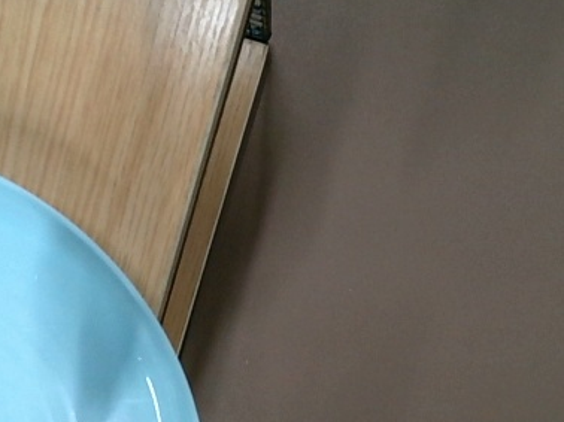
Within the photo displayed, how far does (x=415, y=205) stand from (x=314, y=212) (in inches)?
2.19

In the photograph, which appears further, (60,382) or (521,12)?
(521,12)

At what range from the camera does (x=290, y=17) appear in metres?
0.313

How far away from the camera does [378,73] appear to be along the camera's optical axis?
0.317 m

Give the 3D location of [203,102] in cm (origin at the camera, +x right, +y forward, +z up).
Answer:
(-2.1, 15.3, 2.9)

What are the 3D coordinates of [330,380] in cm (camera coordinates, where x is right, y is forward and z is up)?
(2.8, 33.3, -9.9)

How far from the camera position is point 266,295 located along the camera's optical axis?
1.072 ft

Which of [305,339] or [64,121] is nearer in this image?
[64,121]

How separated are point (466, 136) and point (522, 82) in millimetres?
39

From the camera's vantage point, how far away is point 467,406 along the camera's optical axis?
336mm

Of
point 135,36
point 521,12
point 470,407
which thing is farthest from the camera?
point 470,407

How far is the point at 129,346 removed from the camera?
152mm

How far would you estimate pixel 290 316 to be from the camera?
32.9 cm

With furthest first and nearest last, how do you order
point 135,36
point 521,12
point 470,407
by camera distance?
point 470,407
point 521,12
point 135,36

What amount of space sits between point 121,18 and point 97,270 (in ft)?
0.217

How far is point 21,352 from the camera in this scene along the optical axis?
0.509 ft

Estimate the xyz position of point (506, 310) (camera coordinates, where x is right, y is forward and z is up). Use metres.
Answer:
(0.125, 0.331, -0.056)

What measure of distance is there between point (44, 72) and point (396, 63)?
211 millimetres

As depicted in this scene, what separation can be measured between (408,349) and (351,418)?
0.052 meters

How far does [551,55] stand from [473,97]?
4.4 centimetres

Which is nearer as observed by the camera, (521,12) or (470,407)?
(521,12)

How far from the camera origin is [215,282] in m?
0.324

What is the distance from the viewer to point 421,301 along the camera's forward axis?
330 mm
